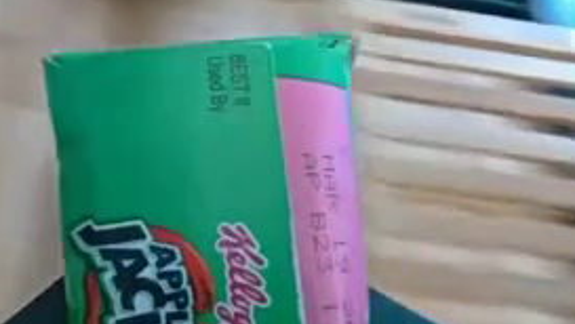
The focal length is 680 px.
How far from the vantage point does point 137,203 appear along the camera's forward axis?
0.075 m

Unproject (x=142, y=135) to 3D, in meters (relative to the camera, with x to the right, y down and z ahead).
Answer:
(-0.017, -0.003, 0.077)

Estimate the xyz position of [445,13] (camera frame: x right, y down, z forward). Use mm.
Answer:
(141, -138, 683)

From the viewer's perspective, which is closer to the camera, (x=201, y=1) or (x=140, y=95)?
(x=140, y=95)

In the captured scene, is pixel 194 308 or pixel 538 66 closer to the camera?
pixel 194 308

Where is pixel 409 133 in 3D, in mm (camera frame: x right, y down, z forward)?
(93, -22, 579)

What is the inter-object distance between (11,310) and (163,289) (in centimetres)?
37.5

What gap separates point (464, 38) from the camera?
66.0cm

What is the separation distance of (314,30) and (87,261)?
1.859 feet

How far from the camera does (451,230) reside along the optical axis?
53.4cm

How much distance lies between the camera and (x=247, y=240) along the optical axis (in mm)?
76

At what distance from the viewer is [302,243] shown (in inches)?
3.07

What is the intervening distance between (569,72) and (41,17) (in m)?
0.462

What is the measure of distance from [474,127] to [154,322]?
0.555 metres

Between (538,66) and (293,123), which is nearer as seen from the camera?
(293,123)

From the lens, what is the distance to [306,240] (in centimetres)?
7.8

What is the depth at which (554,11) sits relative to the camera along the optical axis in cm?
71.3

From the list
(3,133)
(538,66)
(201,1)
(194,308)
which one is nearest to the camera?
(194,308)

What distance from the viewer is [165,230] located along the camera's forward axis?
75 mm

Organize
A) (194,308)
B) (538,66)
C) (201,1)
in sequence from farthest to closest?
1. (538,66)
2. (201,1)
3. (194,308)

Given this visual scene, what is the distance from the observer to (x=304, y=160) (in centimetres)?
8.0
